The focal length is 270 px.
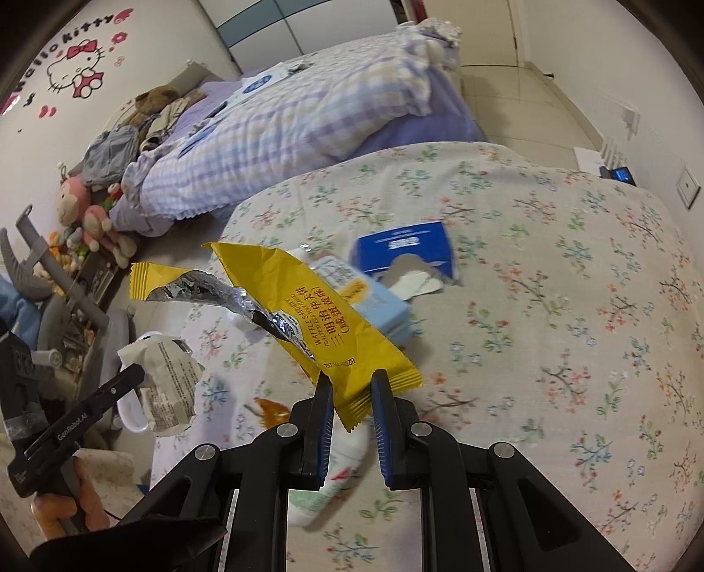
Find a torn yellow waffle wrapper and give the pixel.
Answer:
(317, 317)

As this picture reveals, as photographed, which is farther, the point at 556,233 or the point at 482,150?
the point at 482,150

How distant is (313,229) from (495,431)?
0.30 meters

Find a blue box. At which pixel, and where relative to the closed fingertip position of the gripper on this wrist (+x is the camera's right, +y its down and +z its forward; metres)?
[405,251], offset (0.047, -0.092, 0.121)

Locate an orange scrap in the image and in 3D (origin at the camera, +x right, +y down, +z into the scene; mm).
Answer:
(273, 412), at (-70, 88, 216)

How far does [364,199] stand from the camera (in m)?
0.33

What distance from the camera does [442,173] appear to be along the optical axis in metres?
0.29

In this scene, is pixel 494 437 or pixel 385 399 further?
pixel 494 437

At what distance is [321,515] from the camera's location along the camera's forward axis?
0.584 ft

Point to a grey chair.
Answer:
(35, 284)

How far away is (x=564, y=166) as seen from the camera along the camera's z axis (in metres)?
0.68

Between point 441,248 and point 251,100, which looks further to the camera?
point 251,100

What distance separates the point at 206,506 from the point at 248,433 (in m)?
0.21

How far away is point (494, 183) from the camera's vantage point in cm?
27.2

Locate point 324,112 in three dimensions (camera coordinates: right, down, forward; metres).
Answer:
(-0.045, -0.306, 0.337)

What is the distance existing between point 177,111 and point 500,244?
5.549ft

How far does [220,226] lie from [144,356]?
3.368 feet

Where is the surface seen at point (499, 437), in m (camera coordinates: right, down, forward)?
(0.111, 0.097, 0.170)

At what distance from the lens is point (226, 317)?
1.033ft

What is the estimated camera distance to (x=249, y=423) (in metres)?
0.24

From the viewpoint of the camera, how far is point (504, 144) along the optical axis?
0.81 metres
